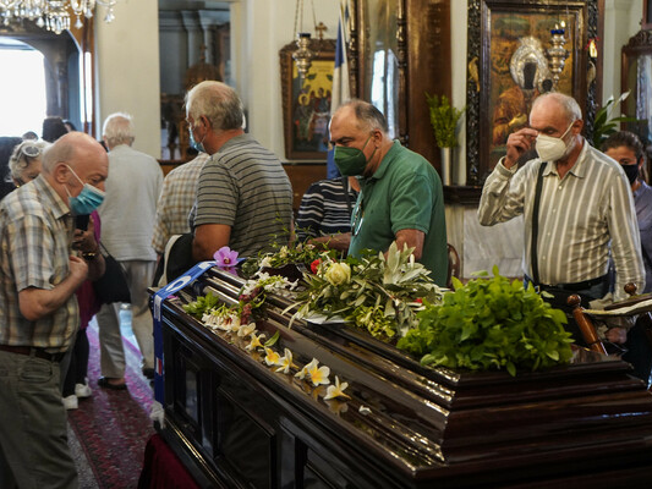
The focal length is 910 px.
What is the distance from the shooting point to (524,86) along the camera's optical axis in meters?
7.52

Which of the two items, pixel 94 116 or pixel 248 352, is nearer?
pixel 248 352

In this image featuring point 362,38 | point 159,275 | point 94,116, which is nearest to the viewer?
point 159,275

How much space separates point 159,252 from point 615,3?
12.7m

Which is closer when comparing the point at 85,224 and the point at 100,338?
the point at 85,224

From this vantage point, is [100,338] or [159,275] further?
[100,338]

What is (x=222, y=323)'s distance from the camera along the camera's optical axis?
2.69m

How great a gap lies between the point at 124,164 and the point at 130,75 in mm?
5616

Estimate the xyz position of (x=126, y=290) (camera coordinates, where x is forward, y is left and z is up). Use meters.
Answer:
(3.94, 0.87, -0.20)

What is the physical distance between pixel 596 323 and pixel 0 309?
6.71ft

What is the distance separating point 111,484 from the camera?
169 inches

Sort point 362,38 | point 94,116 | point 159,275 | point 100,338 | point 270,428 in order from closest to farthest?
1. point 270,428
2. point 159,275
3. point 100,338
4. point 362,38
5. point 94,116

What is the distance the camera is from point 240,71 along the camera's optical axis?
12.8 m

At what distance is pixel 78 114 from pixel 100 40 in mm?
2890

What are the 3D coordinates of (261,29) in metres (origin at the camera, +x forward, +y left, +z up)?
(11.88, 0.85, 2.81)

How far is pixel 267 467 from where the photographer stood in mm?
2248

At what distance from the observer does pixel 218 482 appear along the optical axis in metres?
2.66

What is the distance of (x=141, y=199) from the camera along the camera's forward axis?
20.5ft

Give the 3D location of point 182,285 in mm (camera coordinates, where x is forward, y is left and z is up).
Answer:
(3411, 538, -154)

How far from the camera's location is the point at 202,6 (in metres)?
14.7

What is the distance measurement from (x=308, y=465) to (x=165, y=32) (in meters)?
13.9

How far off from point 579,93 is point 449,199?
143 centimetres

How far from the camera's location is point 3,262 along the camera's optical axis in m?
3.03
